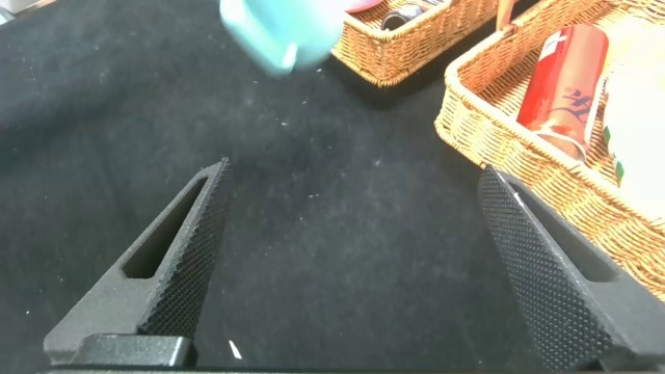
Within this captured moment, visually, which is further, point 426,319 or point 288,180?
point 288,180

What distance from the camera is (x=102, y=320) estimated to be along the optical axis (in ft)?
0.222

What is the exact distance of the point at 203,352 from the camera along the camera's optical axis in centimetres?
26.9

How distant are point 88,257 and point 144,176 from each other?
3.79 inches

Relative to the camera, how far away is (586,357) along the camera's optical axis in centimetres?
6.9

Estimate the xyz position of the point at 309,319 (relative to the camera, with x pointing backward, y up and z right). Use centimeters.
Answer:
(-27.1, -10.4, -1.7)

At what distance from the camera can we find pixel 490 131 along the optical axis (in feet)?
0.922

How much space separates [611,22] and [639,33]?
0.101 ft

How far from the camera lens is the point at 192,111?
40.8 cm

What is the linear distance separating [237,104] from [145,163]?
12.3 cm

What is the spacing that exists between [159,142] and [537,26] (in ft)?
1.400

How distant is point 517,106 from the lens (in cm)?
34.7

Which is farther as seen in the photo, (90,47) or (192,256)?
(90,47)

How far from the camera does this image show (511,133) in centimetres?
26.5

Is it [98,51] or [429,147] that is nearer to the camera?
[429,147]

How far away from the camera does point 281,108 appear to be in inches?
15.42

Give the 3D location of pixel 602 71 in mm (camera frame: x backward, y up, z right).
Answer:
(-292, 104, 237)

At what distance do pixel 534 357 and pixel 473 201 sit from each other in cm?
12.8

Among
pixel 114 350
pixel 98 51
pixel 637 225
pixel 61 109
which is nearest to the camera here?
pixel 114 350

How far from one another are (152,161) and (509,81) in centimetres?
40.3

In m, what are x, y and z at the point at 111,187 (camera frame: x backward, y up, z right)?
(-0.364, 0.003, -0.238)

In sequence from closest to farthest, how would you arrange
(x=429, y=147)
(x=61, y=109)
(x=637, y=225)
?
(x=637, y=225)
(x=429, y=147)
(x=61, y=109)

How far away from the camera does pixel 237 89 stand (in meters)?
0.418
